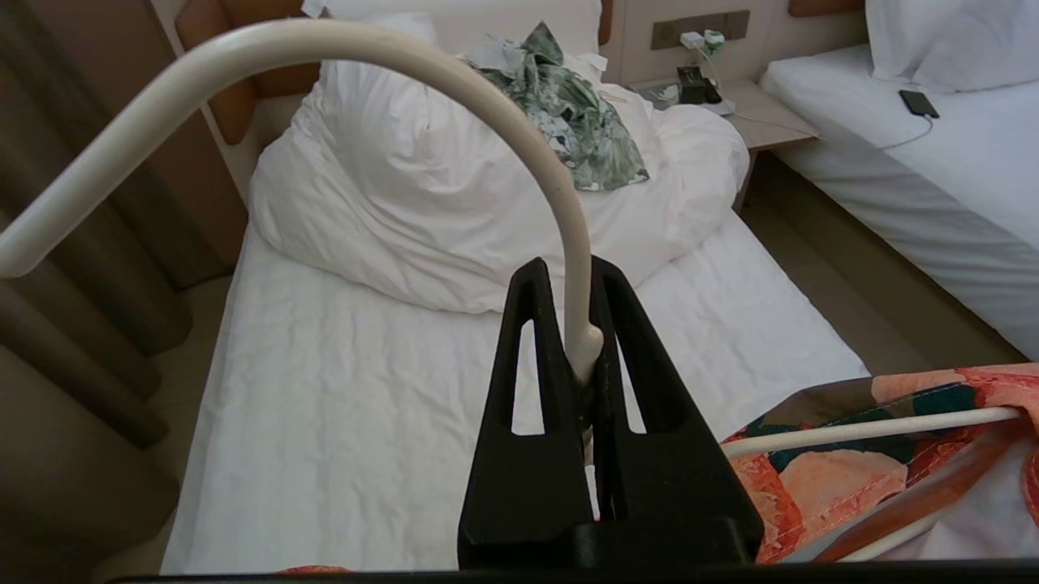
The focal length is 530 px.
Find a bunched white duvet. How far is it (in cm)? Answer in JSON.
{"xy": [390, 203], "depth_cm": 103.0}
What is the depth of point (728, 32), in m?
1.842
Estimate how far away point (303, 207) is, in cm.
111.7
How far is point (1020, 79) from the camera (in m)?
1.595
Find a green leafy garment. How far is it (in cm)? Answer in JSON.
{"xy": [568, 113], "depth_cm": 96.8}
